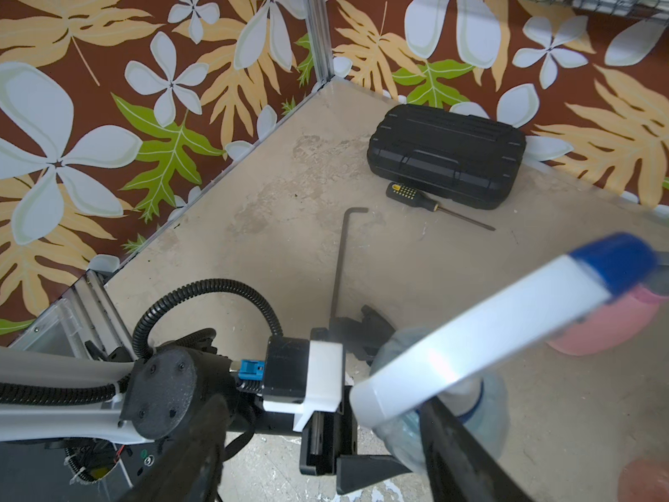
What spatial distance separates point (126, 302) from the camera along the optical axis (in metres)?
0.532

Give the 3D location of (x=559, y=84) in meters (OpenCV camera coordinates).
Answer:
(0.349, -0.242, 0.457)

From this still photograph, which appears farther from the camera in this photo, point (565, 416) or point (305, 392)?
point (565, 416)

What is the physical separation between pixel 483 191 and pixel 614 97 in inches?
8.08

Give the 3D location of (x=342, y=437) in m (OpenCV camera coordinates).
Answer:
(0.006, 0.137, 0.223)

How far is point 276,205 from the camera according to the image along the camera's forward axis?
1.905 feet

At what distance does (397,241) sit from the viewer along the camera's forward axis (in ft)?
1.657

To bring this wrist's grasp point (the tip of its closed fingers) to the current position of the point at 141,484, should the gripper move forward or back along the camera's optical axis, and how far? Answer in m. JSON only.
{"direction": "back", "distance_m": 0.036}

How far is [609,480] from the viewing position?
33.7 centimetres

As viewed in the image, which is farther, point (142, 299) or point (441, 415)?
point (142, 299)

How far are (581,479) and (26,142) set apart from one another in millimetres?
854

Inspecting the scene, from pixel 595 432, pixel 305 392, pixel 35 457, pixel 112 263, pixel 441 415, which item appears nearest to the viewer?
pixel 441 415

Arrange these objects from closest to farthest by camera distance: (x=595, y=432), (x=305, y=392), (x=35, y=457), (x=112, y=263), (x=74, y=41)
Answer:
(x=305, y=392)
(x=595, y=432)
(x=74, y=41)
(x=35, y=457)
(x=112, y=263)

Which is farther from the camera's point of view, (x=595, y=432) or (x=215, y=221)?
(x=215, y=221)

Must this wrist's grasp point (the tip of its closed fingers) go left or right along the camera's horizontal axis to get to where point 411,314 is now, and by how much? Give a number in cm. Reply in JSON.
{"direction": "right", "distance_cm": 12.4}

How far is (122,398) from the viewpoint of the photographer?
0.652 feet

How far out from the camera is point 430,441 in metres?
0.086

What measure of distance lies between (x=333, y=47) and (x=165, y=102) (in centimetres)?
43.0

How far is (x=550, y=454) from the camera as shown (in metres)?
0.353

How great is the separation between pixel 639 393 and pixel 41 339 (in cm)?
96.0

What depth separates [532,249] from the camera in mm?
466

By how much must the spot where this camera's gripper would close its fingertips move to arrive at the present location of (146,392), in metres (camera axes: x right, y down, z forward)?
(-0.127, 0.041, 0.094)

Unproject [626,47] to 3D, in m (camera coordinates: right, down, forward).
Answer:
(0.375, -0.246, 0.382)

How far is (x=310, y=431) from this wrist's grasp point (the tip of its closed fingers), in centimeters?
14.0

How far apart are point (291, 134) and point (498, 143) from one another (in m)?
0.429

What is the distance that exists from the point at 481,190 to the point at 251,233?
41.7 cm

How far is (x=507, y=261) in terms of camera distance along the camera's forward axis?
46.3 cm
